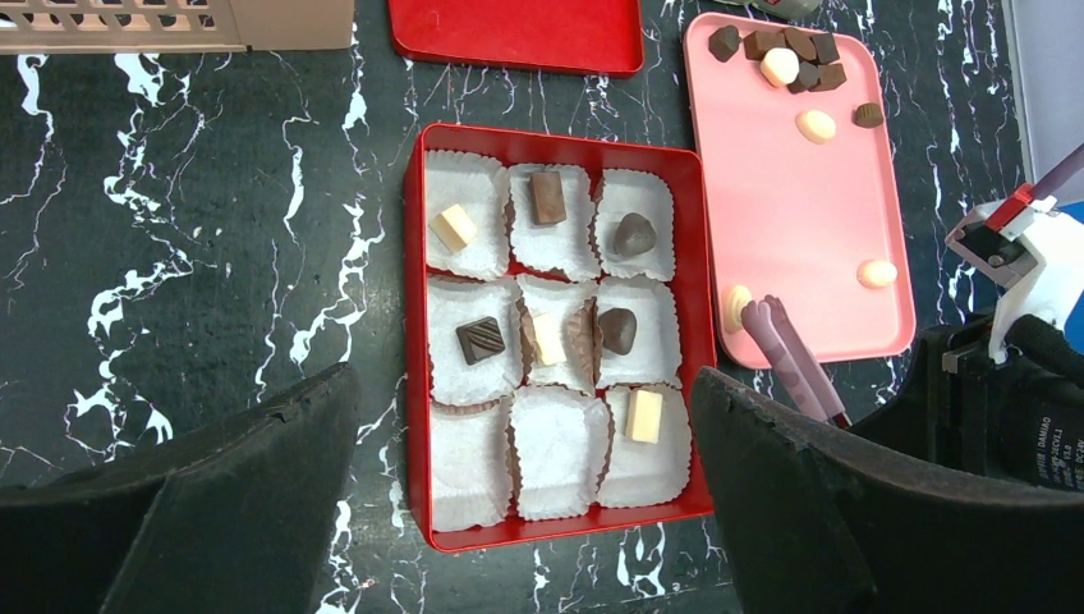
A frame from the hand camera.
Which way should the pink tray at (803, 198) slide to reach the nearer side edge of the photo, right or left?
Answer: right
Which side of the pink tray at (803, 198) would you tap to send it away from the middle of the picture, left or right?
Answer: left
